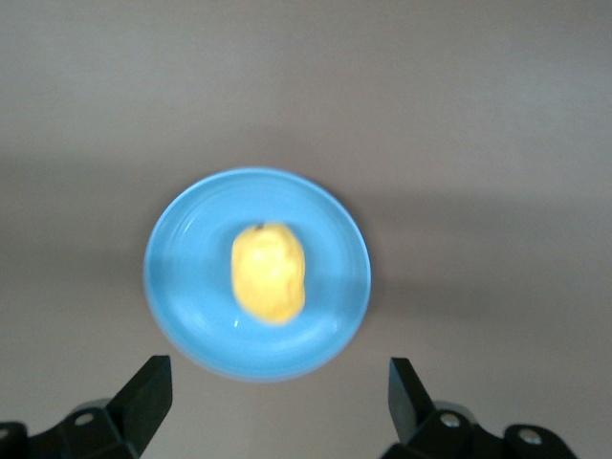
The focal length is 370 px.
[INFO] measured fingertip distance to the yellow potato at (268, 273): 13.3 centimetres
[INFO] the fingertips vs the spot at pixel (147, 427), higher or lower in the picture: higher
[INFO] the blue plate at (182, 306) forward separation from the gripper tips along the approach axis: 18.1 centimetres
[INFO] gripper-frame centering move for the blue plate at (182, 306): 10.6 centimetres to the left, 3.2 centimetres down
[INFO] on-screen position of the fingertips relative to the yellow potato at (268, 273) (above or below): below
